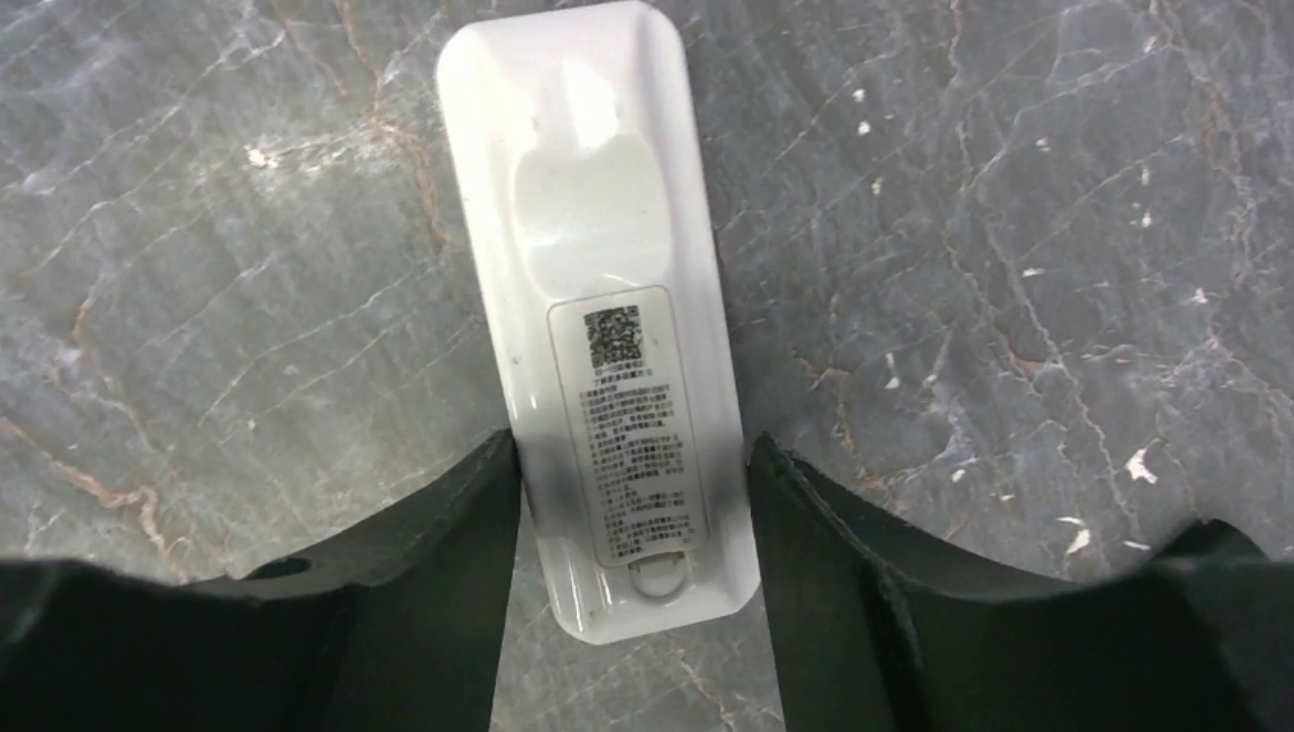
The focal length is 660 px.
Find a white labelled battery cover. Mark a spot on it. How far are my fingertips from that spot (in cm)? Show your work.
Where the fingertips would meet: at (636, 442), depth ≈ 15.0 cm
White labelled battery cover: at (563, 83), depth ≈ 12.0 cm
Forward = object depth − fingertip depth = 12.0 − 15.0 = -3.0 cm
Right of the fingertips ≈ -1.3 cm
Down from the fingertips ≈ -6.9 cm
Straight-line distance = √(forward² + right² + down²) = √((-3.0)² + (-1.3)² + (-6.9)²) = 7.6 cm
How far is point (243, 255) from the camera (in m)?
0.140
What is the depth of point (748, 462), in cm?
15.9
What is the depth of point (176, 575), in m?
0.150
